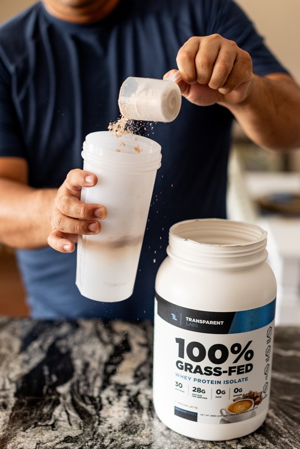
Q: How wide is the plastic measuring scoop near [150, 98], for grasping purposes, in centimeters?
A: Something like 4.6 centimeters.
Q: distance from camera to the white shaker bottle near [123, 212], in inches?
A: 31.2 inches, roughly.
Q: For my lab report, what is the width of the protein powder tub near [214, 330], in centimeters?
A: 13.6 centimeters or so.
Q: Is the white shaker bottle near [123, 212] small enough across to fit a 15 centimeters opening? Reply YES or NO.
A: YES.
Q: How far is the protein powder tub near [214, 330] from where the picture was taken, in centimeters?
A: Somewhere near 79.1 centimeters.
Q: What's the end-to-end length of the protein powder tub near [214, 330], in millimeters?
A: That's around 251 millimeters.
